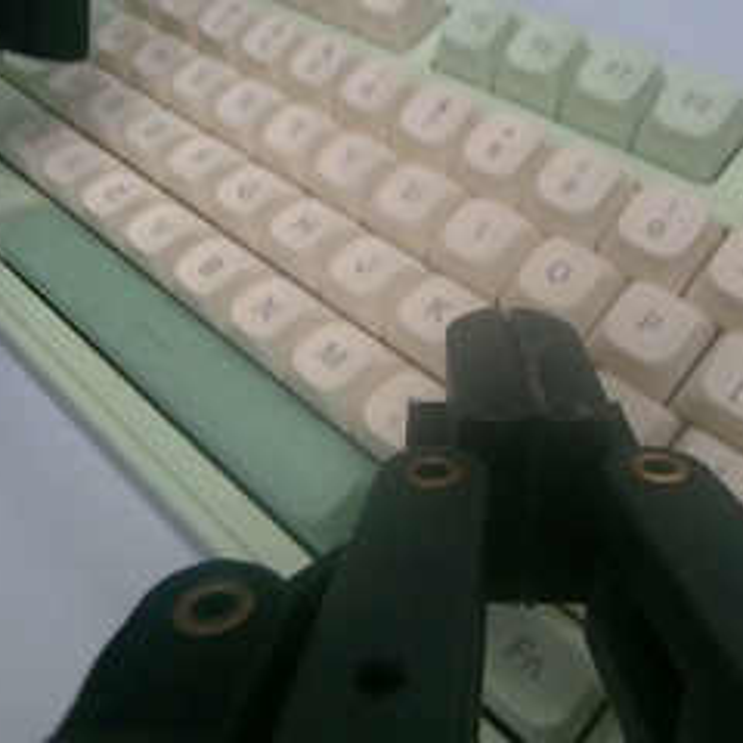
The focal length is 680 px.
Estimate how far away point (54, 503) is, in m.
0.151
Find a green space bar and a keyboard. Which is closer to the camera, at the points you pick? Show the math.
Green space bar: pixel (301, 469), depth ≈ 11.7 cm
Keyboard: pixel (224, 208), depth ≈ 14.9 cm
Depths: 11.7 < 14.9
Closer to the camera: green space bar
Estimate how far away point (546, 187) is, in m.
0.133
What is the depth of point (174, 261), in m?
0.144
